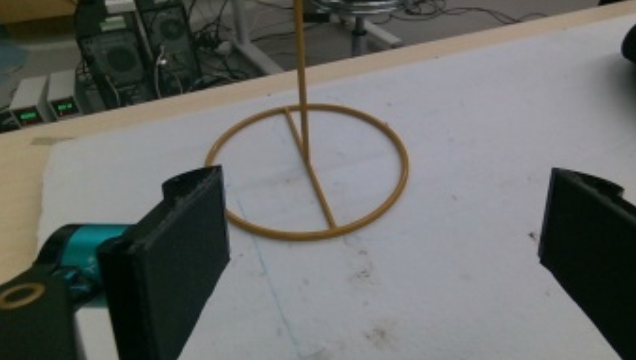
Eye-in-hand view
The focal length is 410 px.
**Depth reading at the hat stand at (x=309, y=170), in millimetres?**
322 millimeters.

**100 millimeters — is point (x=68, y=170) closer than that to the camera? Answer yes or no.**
No.

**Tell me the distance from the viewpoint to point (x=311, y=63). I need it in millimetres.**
1857 millimeters.

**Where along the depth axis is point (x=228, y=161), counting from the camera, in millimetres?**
339 millimeters.

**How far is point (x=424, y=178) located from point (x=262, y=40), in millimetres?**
1913 millimeters.

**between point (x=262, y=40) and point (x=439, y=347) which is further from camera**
Point (x=262, y=40).

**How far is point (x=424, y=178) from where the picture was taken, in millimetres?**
313 millimeters.

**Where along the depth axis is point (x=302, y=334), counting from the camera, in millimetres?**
227 millimeters.

